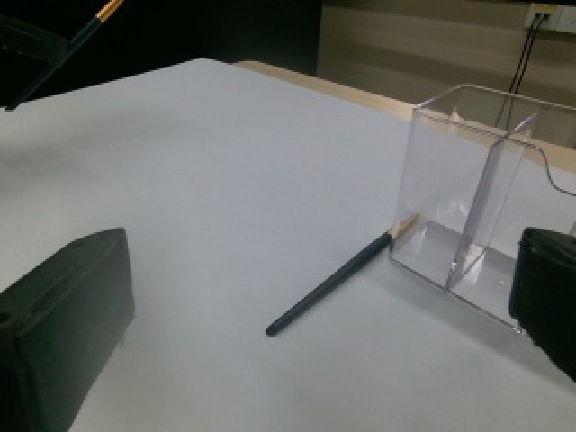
1. What's the 3D distance the box seen at (497, 162) to the pen seen at (335, 285) (cm)?
11.0 centimetres
2. In the actual world, point (247, 89) is how far from point (274, 355) (cm)?
41.2 centimetres
3. Given 10 centimetres, is the pen seen at (335, 285) nearer the camera than that? Answer yes or no.
No
4. Give me the range from the camera to the box seen at (497, 162). (Unit: cm)
17.6 centimetres
5. From this vantage point, how far off is point (360, 26) (cm)?
161.6 centimetres
